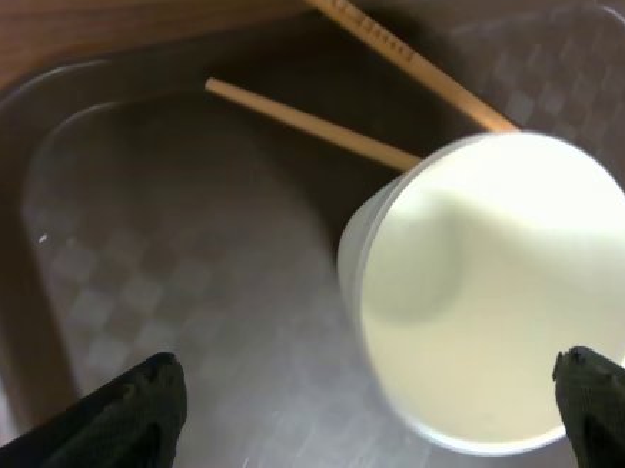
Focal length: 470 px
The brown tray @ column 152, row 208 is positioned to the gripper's left.
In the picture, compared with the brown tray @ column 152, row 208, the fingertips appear lower.
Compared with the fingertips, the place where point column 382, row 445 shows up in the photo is lower.
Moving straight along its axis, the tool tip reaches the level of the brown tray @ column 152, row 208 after 8.2 centimetres.
